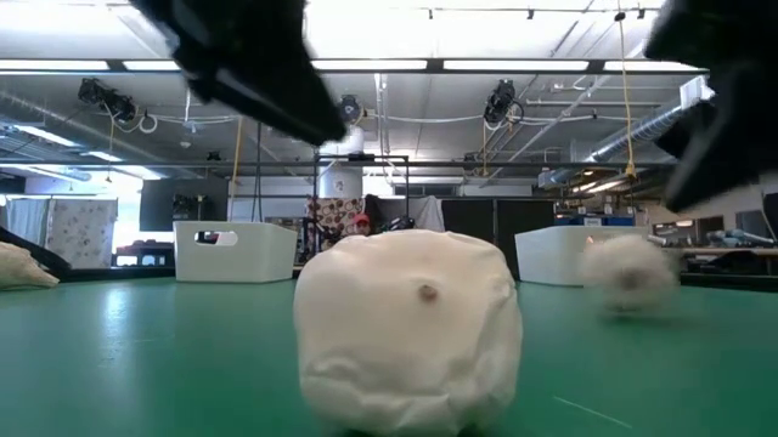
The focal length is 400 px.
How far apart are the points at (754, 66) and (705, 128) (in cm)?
4.8
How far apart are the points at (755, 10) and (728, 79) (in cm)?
4.2
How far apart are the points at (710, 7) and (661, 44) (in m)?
0.035
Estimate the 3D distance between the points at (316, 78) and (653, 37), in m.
0.217
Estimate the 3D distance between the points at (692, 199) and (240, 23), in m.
0.254
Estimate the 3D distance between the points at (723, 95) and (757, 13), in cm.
4.7
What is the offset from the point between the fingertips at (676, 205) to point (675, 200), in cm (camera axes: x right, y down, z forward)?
-0.4, -0.3, -0.5
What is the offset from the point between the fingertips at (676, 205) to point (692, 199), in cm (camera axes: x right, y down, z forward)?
0.3, -0.3, -0.8
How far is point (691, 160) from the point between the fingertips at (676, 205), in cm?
3.1
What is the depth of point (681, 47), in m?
0.255
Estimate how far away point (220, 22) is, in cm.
14.6
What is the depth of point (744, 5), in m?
0.218
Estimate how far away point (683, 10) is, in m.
0.228
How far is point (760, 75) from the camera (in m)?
0.201
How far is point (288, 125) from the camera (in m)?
0.270
